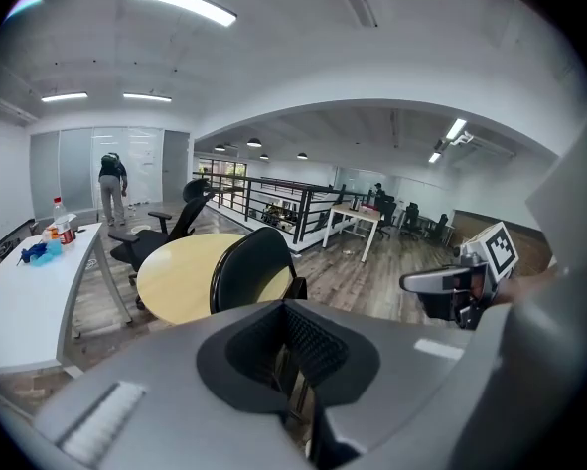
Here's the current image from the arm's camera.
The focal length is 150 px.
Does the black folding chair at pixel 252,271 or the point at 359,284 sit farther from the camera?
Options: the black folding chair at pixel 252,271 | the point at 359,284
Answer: the point at 359,284
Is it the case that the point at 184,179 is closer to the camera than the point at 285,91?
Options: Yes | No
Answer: No
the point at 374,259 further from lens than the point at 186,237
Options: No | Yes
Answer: Yes
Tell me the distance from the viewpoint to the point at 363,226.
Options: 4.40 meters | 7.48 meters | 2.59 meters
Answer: 4.40 meters
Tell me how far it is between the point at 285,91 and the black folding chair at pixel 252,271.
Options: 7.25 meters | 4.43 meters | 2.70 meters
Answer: 2.70 meters
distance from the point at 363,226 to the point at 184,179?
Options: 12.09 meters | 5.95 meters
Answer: 5.95 meters
